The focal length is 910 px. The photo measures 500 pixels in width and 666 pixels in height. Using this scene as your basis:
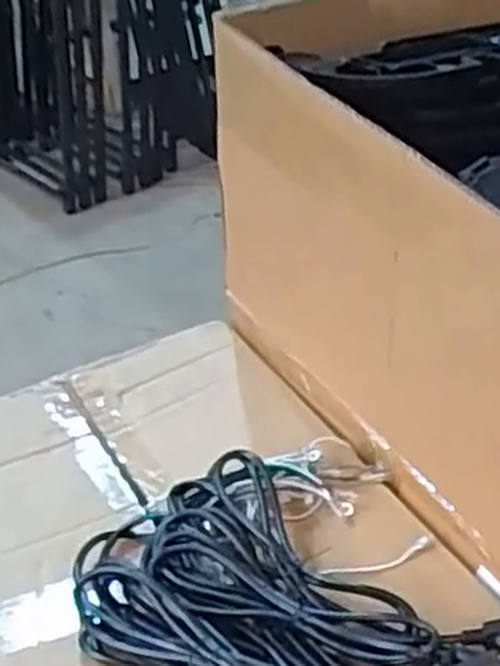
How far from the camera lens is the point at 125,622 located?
2.126 feet

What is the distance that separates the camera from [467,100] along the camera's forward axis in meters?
0.738

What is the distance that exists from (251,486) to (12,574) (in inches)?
7.84

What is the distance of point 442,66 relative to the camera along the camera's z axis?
29.22 inches

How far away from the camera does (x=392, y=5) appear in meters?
0.902

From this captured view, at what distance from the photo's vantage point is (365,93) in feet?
2.343

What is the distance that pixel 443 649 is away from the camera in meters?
0.609

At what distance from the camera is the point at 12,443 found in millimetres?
836

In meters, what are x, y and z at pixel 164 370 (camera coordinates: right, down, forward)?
(-0.081, 0.039, 0.905)

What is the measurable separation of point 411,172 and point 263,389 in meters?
0.359

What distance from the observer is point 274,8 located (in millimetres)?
839

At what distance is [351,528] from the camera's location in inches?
28.89

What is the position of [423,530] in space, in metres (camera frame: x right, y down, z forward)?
(0.140, 0.160, 0.714)

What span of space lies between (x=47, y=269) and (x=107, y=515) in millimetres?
2111

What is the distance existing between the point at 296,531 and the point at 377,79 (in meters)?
0.360

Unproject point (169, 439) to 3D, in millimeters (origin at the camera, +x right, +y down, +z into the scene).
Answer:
(-73, 99, 841)
